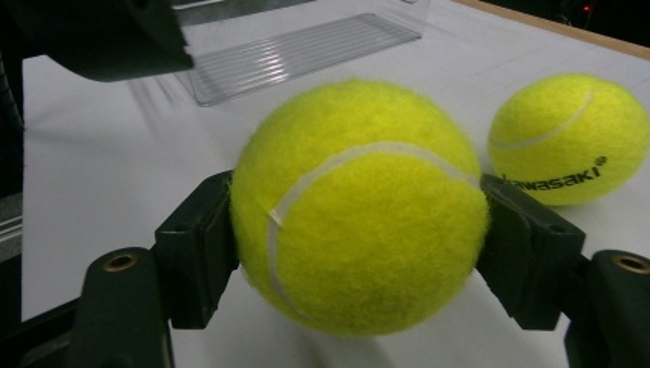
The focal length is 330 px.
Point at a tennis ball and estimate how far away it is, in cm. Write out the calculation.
Location: (567, 144)
Edge pixels: (569, 74), (569, 204)
Size in pixels = 204 - 74 = 130 px
Physical size ≈ 6.1 cm
Distance from the camera = focal length · physical size / size in pixels = 330 · 6.1 / 130 = 15.5 cm
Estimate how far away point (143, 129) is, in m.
0.235
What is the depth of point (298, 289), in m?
0.060
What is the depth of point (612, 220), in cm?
17.4
